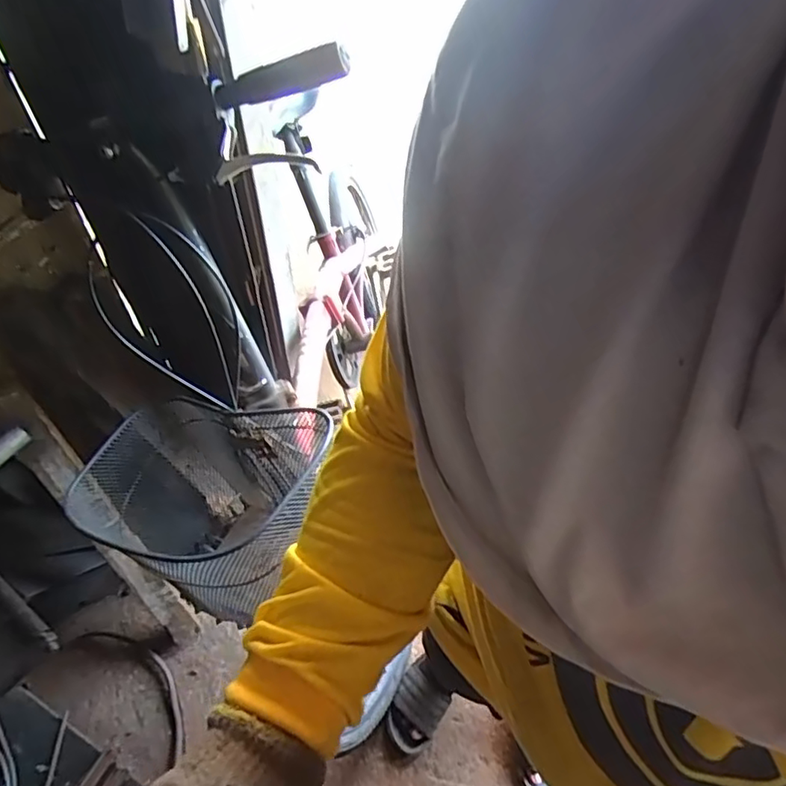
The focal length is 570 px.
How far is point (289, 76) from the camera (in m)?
0.503
